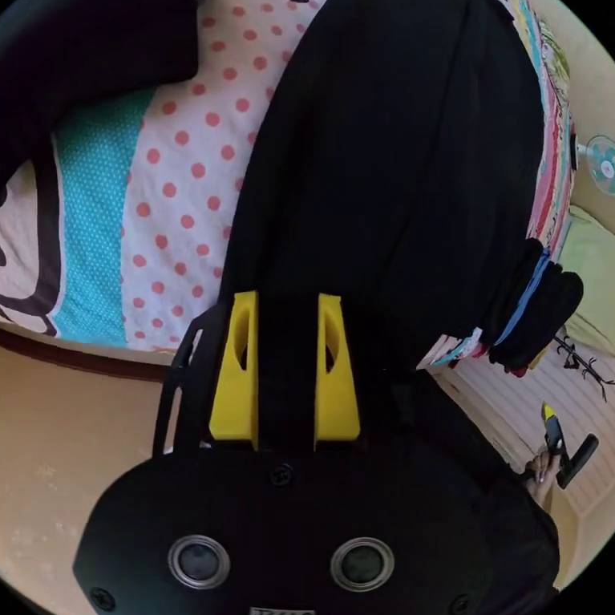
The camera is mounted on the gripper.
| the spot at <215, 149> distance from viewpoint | 11.0 cm |
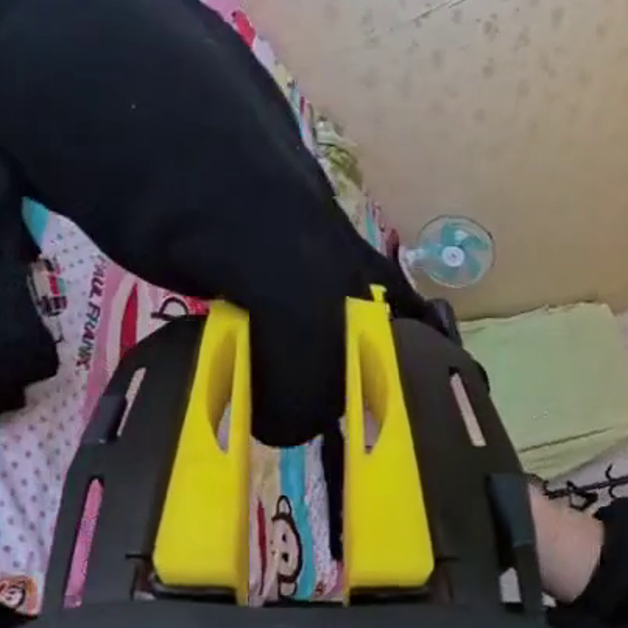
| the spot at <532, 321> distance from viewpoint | 264.8 cm |
